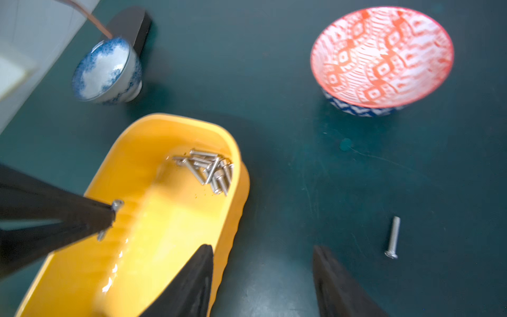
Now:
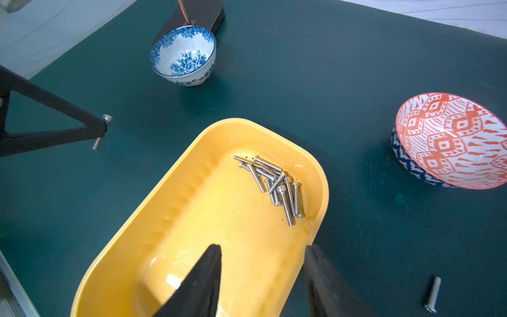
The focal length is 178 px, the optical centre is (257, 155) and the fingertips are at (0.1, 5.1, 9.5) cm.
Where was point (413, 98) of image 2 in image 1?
[328, 29]
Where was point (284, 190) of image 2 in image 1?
[222, 174]
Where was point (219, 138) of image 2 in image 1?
[142, 142]
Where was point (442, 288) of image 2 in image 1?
[401, 229]
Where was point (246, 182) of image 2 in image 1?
[185, 179]
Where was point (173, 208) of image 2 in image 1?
[117, 228]
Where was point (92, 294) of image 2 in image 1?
out of view
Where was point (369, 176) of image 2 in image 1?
[311, 131]
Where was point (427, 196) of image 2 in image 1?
[376, 131]
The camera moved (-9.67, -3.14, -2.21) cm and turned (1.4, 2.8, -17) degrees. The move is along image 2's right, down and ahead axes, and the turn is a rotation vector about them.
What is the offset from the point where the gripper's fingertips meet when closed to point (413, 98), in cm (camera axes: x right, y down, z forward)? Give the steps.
In image 1: (328, 29)
Lens distortion: small
Corrected for the turn = (328, 29) rotated by (-1.4, -2.8, 17) degrees = (349, 62)
Parallax in x = 349 - 413 = -64 px
Pixels from centre = 349 - 257 = 92 px
Depth = (focal length * move right - pixels from centre * move ahead) / parallax = (178 * (-9.67) - 92 * (-2.21)) / (-64) = (-1721.26 - (-203.32)) / (-64) = -1517.94 / (-64) = 23.7 cm
Right of the camera ≈ 20.8 cm
Down from the camera ≈ -7.1 cm
Offset = (right, down, depth) - fingertips = (20.8, -7.1, 23.7) - (0.1, 5.1, 9.5) = (20.7, -12.2, 14.2) cm
Between the fingers? no
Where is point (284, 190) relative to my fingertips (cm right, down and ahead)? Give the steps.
In image 1: (222, 174)
Lens distortion: small
Corrected for the turn = (222, 174) rotated by (-1.4, -2.8, 17) degrees = (208, 166)
Parallax in x = 208 - 284 = -76 px
Pixels from centre = 208 - 257 = -49 px
Depth = (focal length * move right - pixels from centre * move ahead) / parallax = (178 * (-9.67) - (-49) * (-2.21)) / (-76) = (-1721.26 - 108.29) / (-76) = -1829.55 / (-76) = 24.1 cm
Right of the camera ≈ 3.7 cm
Down from the camera ≈ 4.4 cm
Offset = (right, down, depth) - fingertips = (3.7, 4.4, 24.1) - (0.1, 5.1, 9.5) = (3.6, -0.7, 14.6) cm
Between the fingers? no
